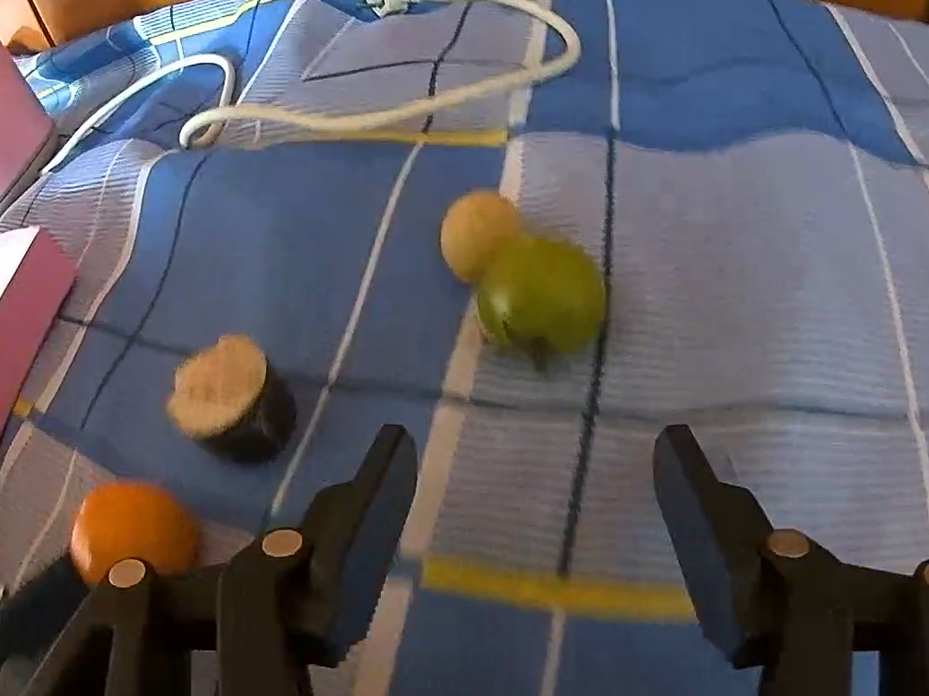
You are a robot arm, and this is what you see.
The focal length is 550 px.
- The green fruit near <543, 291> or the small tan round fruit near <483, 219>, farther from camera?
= small tan round fruit
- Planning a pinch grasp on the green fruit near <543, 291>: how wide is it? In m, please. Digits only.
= 0.032
